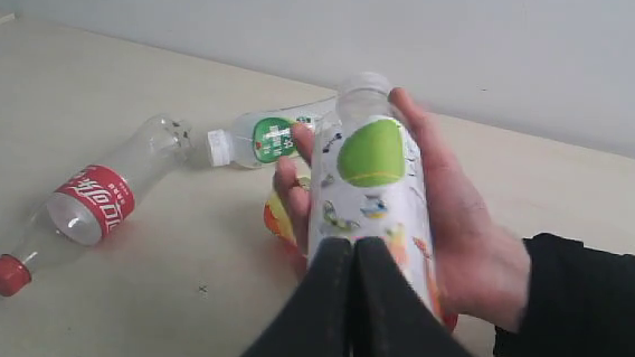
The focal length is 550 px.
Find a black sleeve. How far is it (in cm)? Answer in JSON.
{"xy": [615, 325], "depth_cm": 28.3}
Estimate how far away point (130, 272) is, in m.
0.51
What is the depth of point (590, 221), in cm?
57.5
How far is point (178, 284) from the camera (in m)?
0.49
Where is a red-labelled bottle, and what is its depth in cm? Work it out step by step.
Position in the image: (84, 210)
Edge pixels: (69, 180), (110, 232)
Apparent span = sqrt((110 - 69)^2 + (232 - 180)^2) = 66 px
Real span: about 6.1 cm
Distance from the camera = focal length * real span / apparent span = 550 * 6.1 / 66 = 50.8 cm
